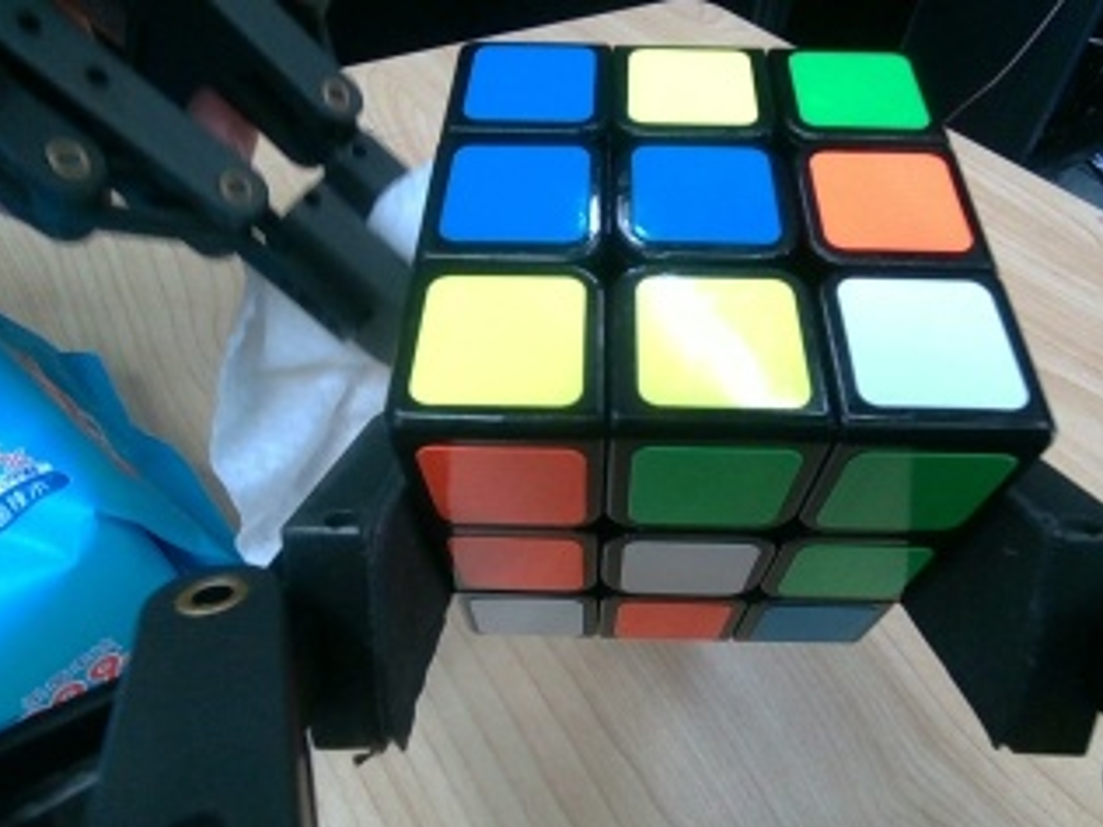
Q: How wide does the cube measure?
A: around 4.8 centimetres
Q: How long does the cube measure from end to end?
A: around 6.9 centimetres
